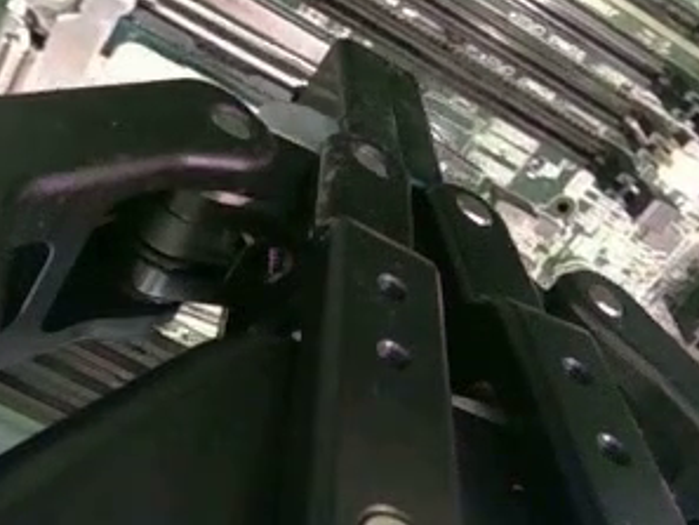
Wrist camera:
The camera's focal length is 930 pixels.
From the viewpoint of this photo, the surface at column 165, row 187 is 10.0 cm away.
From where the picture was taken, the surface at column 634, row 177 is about 18.8 cm away.
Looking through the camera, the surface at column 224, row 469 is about 7.4 cm away.
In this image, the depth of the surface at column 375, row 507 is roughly 6.8 cm.
